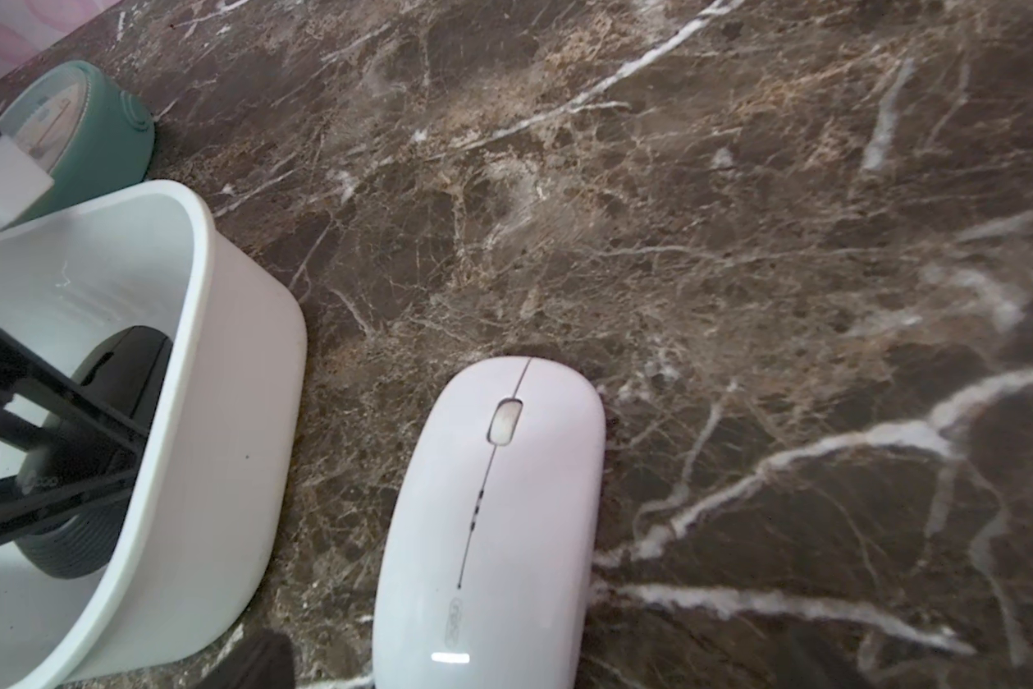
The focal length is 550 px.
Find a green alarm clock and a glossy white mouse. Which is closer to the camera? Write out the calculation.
Green alarm clock: at (81, 124), depth ≈ 32.0 cm
Glossy white mouse: at (486, 568), depth ≈ 14.5 cm
Comparison: 14.5 < 32.0
Closer: glossy white mouse
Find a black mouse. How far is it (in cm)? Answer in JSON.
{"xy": [120, 374], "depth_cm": 23.0}
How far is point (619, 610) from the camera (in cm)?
15.8
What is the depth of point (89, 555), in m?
0.216
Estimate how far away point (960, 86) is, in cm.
17.4
